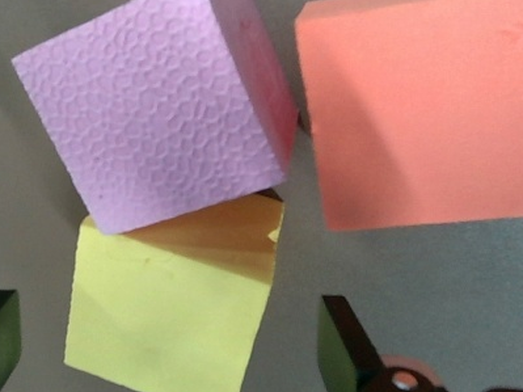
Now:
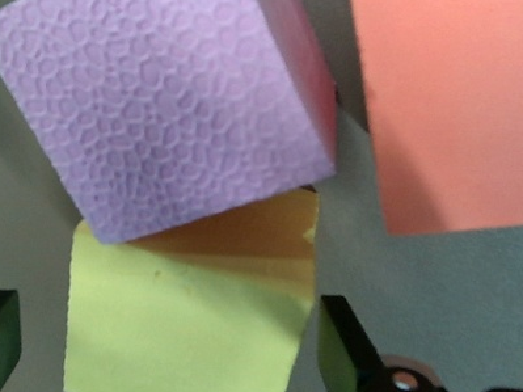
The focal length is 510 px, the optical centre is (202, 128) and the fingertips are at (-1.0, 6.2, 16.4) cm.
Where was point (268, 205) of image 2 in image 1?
[235, 206]
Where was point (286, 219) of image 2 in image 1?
[252, 220]
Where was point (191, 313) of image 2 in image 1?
[173, 294]
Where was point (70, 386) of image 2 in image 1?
[70, 358]
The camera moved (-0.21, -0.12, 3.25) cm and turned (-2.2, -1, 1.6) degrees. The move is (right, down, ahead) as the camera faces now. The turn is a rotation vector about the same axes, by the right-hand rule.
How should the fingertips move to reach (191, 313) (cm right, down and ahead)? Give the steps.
Match in image 1: (173, 294)
Lens distortion: small
Corrected for the turn = (173, 294) rotated by (2.2, 1, -1.6) degrees = (187, 273)
Shift in y = 273 - 313 = -40 px
Pixels from centre = 273 - 128 = 145 px
Depth = (focal length * move down - pixels from centre * move ahead) / shift = (510 * (-0.12) - 145 * 3.25) / (-40) = (-61.2 - 471.25) / (-40) = -532.45 / (-40) = 13.3 cm
Right of the camera = (x - centre x) * depth / focal length = (191 - 202) * 13.3 / 510 = -0.3 cm
Down from the camera = (y - centre y) * depth / focal length = (313 - 128) * 13.3 / 510 = 4.8 cm
From the fingertips = (right, down, depth) - fingertips = (-0.3, 4.8, 13.3) - (-1.0, 6.2, 16.4) = (0.7, -1.4, -3.1) cm
Between the fingers? maybe
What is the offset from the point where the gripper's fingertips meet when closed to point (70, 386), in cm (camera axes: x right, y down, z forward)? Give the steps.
Match in image 1: (70, 358)
Lens distortion: small
Corrected for the turn = (70, 358) rotated by (2.2, 1, -1.6) degrees = (88, 337)
Shift in y = 337 - 386 = -49 px
Pixels from centre = 337 - 128 = 209 px
Depth = (focal length * move down - pixels from centre * move ahead) / shift = (510 * (-0.12) - 209 * 3.25) / (-49) = (-61.2 - 679.25) / (-49) = -740.45 / (-49) = 15.1 cm
Right of the camera = (x - centre x) * depth / focal length = (70 - 202) * 15.1 / 510 = -3.9 cm
Down from the camera = (y - centre y) * depth / focal length = (386 - 128) * 15.1 / 510 = 7.6 cm
From the fingertips = (right, down, depth) - fingertips = (-3.9, 7.6, 15.1) - (-1.0, 6.2, 16.4) = (-2.9, 1.4, -1.3) cm
Between the fingers? maybe
